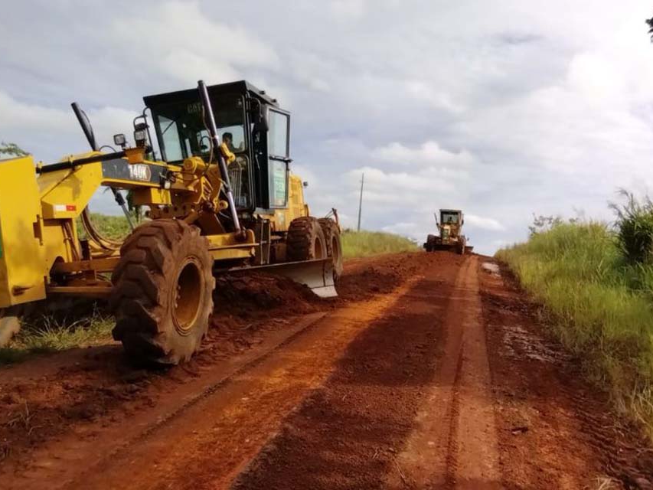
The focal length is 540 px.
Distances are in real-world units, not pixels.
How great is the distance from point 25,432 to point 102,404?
568 mm

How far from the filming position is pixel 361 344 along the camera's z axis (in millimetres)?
5717

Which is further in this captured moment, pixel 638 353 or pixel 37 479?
pixel 638 353

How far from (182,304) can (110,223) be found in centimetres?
1540

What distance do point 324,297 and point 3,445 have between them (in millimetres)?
5528

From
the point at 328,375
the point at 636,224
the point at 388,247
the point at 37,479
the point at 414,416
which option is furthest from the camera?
the point at 388,247

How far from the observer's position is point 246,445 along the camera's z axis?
3.22 m

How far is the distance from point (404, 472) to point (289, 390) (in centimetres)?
142

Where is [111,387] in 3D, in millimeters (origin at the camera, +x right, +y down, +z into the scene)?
(-1655, 1098, 4126)

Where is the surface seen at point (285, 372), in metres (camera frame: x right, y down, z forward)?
(-0.35, 1.11, 4.70)

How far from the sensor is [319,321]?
271 inches

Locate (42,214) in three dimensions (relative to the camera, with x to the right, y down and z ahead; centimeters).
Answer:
(-245, -26, 461)

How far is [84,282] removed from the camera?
5075 mm

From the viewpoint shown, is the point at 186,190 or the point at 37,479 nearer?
the point at 37,479

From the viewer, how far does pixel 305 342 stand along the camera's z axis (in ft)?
19.0

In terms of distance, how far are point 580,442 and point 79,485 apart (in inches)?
118

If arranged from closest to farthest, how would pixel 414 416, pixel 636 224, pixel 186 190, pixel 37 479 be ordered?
pixel 37 479 → pixel 414 416 → pixel 186 190 → pixel 636 224

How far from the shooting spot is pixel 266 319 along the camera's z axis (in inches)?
274

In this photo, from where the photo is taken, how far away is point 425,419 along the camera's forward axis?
372cm

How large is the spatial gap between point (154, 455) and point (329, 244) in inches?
307

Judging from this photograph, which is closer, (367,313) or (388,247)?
(367,313)

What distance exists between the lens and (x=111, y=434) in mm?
3382

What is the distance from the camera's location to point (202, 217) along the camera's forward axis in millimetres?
7088
